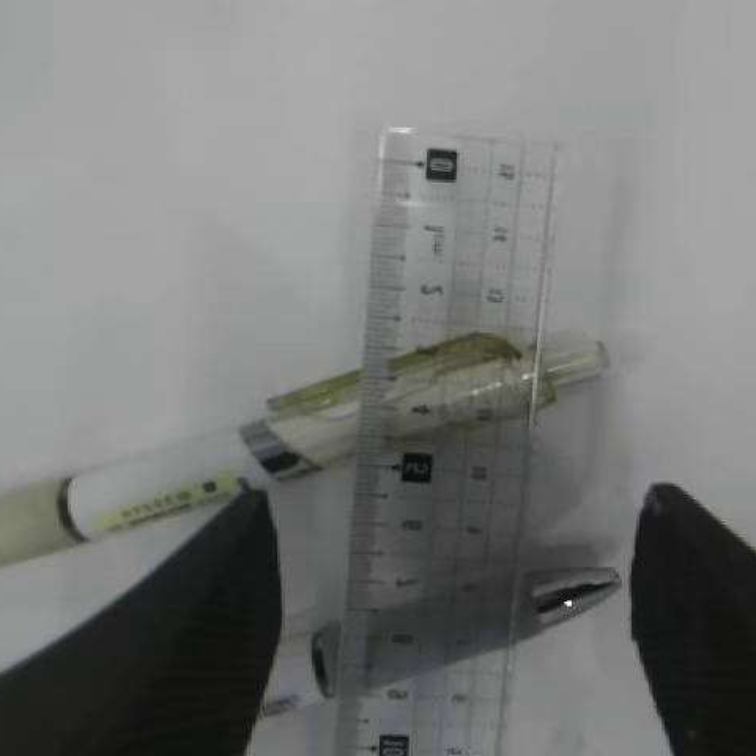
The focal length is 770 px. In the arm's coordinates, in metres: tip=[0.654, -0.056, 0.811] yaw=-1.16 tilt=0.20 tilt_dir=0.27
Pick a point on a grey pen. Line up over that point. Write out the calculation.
Grey pen: pixel (556, 597)
Where the gripper would land: (448, 473)
Error right in the picture ≈ 0.020 m
Error up in the picture ≈ -0.023 m
Picture right, in the arm's axes = (cos(yaw), sin(yaw)) = (cos(-1.16), sin(-1.16)) = (0.399, -0.917)
Picture up, in the arm's axes = (-sin(yaw), cos(yaw)) = (0.917, 0.399)
Move = error right * picture right + error up * picture up = 0.020 * (0.399, -0.917) + (-0.023) * (0.917, 0.399) = (-0.013, -0.028) m
Goal = tip + move = (0.654, -0.056) + (-0.013, -0.028) = (0.641, -0.084) m
Length of the move = sqrt((-0.013)^2 + (-0.028)^2) = 0.031 m
Lined up to begin with (within 0.02 m)? 0.031 >= 0.02, so no
